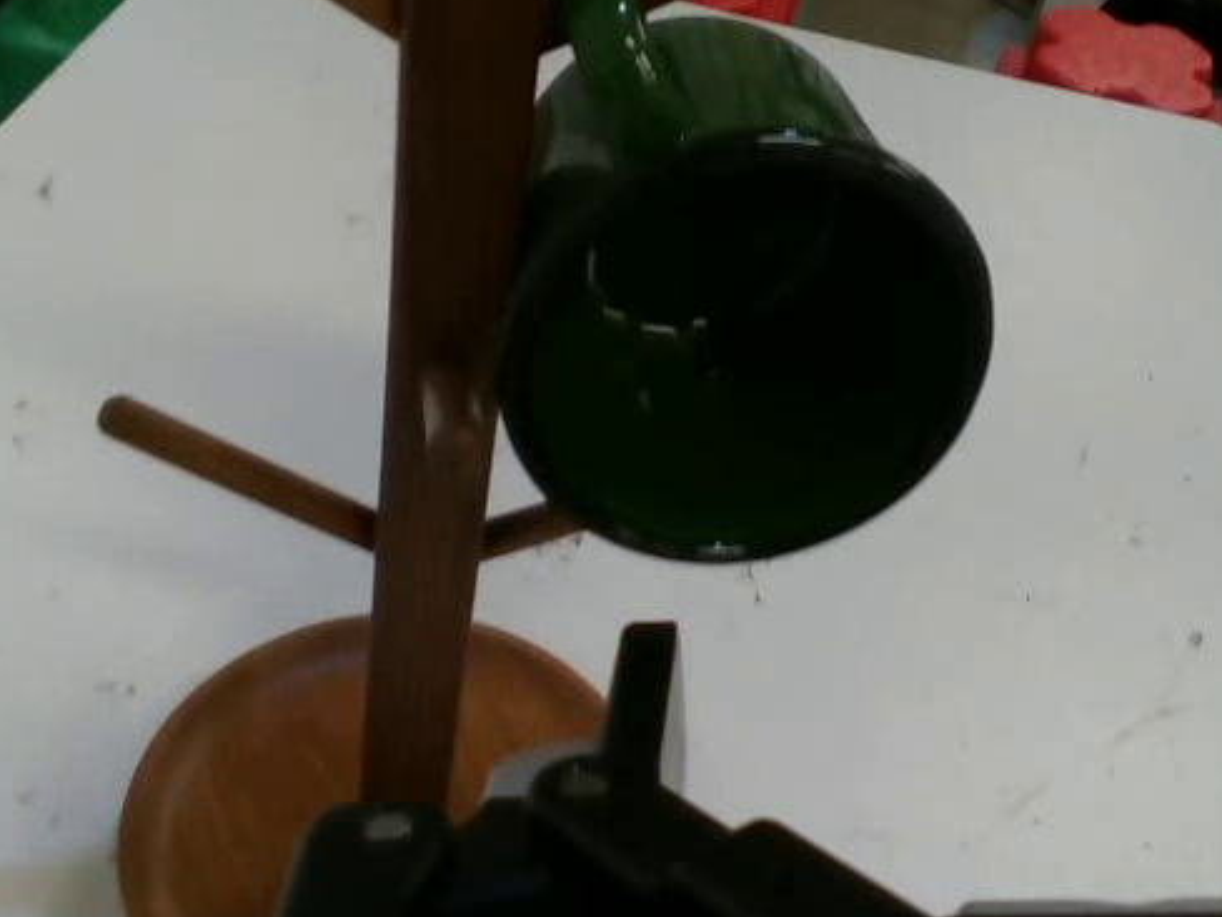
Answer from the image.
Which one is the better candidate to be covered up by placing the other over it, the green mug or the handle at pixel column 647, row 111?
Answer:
the handle
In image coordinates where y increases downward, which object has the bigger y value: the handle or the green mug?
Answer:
the green mug
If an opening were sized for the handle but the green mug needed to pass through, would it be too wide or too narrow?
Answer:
too narrow
